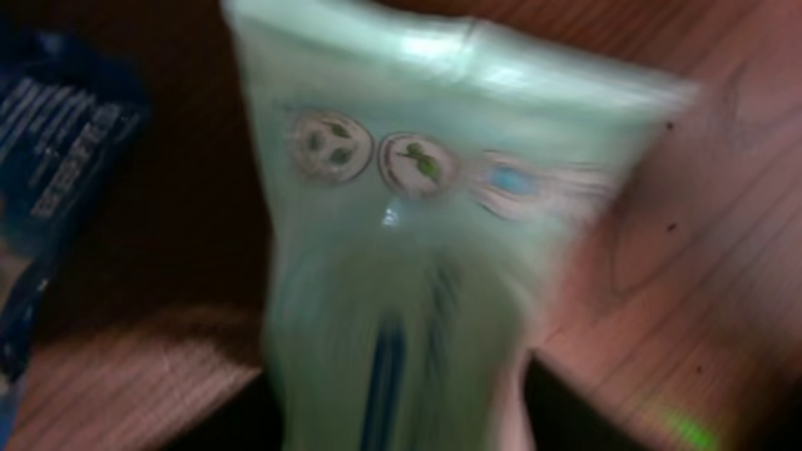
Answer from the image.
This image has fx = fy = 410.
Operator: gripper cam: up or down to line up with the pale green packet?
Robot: up
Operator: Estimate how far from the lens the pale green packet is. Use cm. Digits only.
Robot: 13.9
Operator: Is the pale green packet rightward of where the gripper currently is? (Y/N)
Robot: Y.
